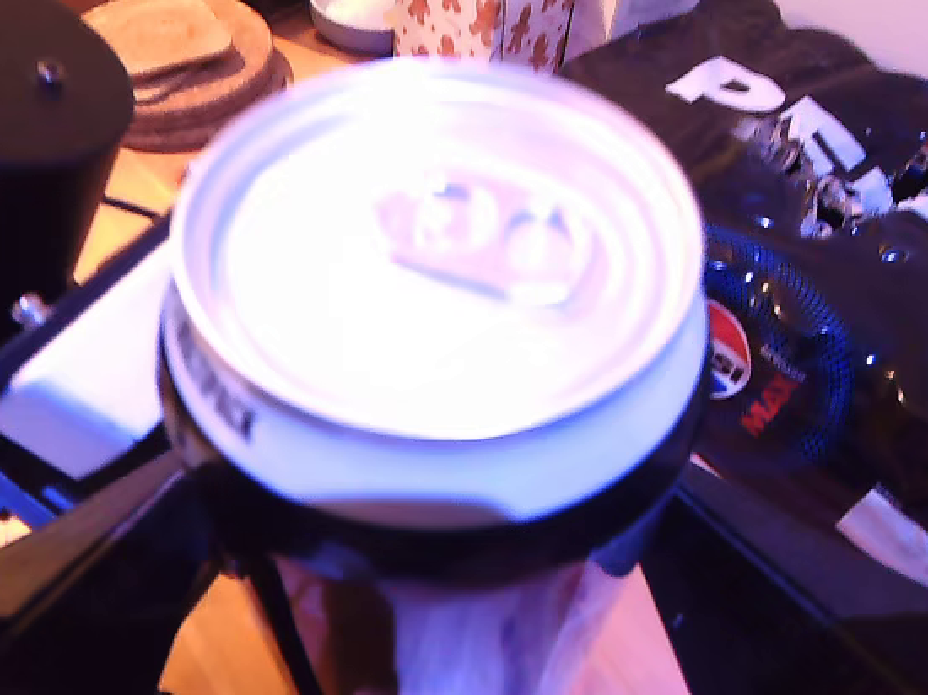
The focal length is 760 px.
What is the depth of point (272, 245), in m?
0.081
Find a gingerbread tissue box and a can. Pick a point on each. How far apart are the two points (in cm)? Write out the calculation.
Gingerbread tissue box: pixel (469, 2), depth ≈ 58.0 cm
Can: pixel (436, 336), depth ≈ 7.5 cm
Offset in the image plane ≈ 23.0 cm
Depth offset = 58.0 - 7.5 = 50.5 cm
Total distance = √(offset in the image plane² + depth offset²) = √(23.0² + 50.5²) = 55.5 cm
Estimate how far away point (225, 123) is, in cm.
62.7
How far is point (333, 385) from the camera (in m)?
0.071
